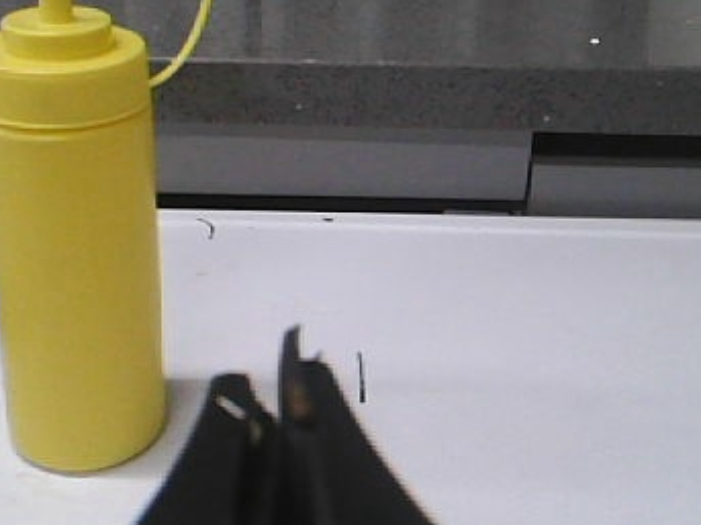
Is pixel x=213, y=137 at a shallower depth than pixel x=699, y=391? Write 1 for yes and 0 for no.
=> 0
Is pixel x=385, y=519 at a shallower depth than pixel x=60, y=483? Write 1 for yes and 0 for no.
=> 1
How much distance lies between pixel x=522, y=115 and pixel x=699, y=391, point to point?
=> 18.4 cm
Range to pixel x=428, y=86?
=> 56.9 cm
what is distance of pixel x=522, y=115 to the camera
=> 57.9 cm
